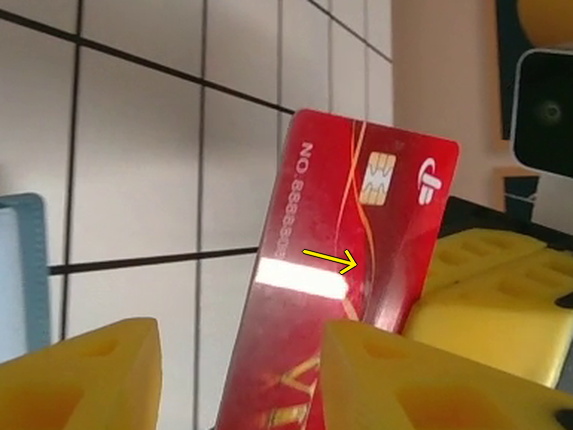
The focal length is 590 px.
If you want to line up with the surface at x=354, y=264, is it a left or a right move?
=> Right
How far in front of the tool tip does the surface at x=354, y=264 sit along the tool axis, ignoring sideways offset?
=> 3.0 cm
